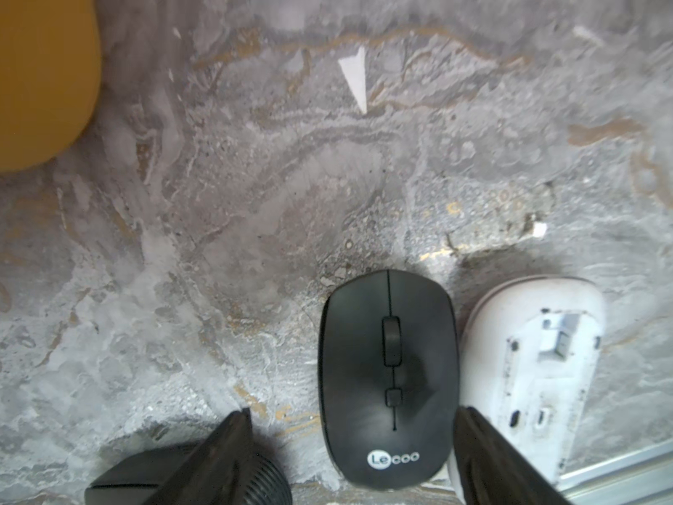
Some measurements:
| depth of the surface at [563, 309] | 0.098 meters |
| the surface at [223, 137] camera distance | 0.104 meters |
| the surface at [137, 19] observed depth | 0.094 meters |
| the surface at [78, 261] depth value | 0.117 meters |
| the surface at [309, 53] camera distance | 0.096 meters |
